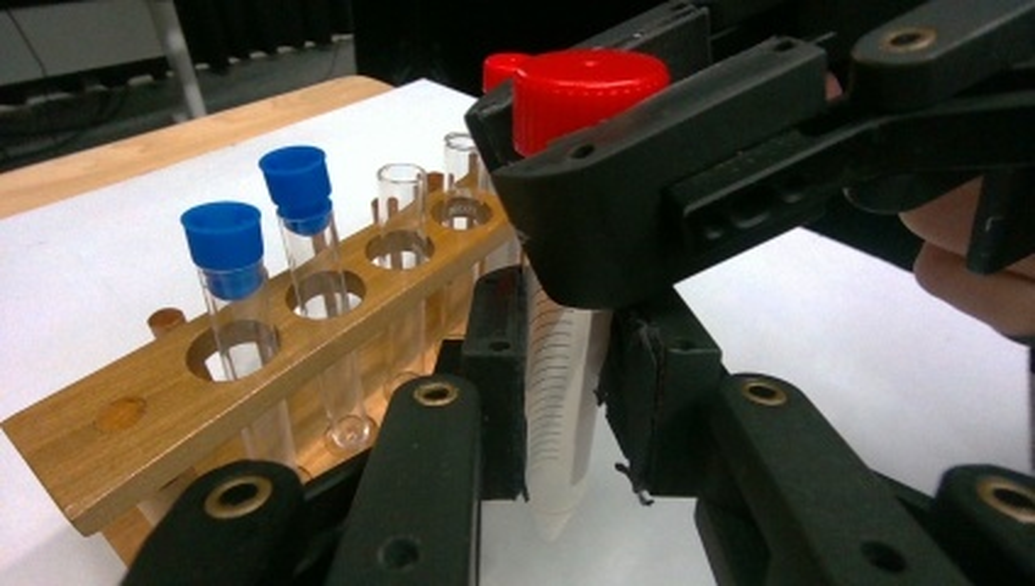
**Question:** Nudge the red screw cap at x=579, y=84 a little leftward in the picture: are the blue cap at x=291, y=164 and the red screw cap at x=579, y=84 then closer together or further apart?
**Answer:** Closer together

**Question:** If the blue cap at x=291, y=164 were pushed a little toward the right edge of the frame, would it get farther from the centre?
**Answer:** No

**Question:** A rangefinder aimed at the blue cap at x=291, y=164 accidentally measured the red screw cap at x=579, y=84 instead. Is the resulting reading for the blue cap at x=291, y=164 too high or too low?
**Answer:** Too low

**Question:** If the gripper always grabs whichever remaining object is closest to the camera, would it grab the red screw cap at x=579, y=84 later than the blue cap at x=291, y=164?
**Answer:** No

